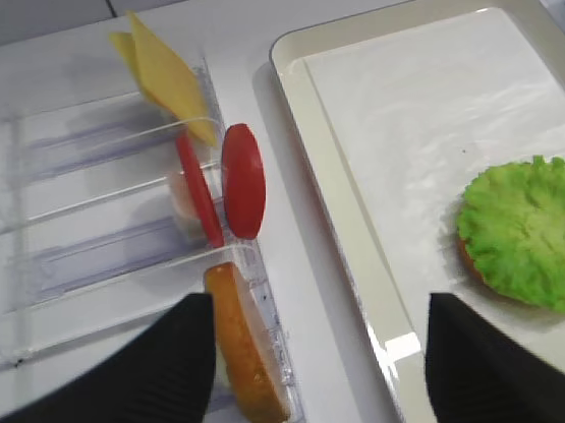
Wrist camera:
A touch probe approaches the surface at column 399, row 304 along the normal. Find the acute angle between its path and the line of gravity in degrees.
About 0°
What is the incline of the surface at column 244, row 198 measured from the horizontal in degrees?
About 55°
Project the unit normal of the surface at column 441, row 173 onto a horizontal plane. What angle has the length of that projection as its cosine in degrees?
About 89°
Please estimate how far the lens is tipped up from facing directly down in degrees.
About 29°
